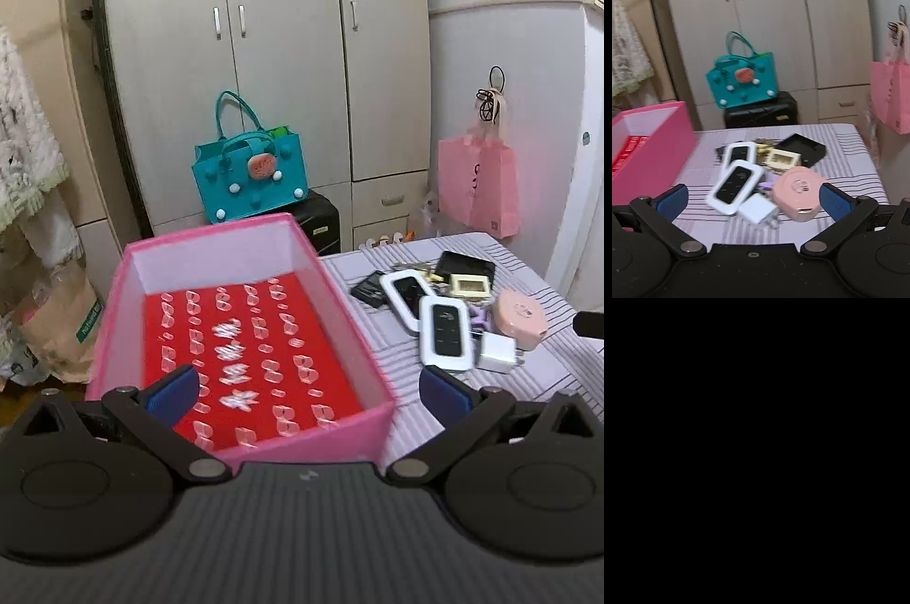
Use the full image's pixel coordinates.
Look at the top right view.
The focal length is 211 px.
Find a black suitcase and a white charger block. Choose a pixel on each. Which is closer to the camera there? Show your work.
Black suitcase: at (761, 110), depth ≈ 96.8 cm
White charger block: at (757, 208), depth ≈ 27.7 cm
Compare the depths: 27.7 < 96.8
Closer: white charger block
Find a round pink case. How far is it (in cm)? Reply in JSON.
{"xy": [797, 191], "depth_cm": 27.6}
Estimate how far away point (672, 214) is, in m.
0.104
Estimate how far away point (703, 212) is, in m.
0.311
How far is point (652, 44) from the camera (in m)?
1.136
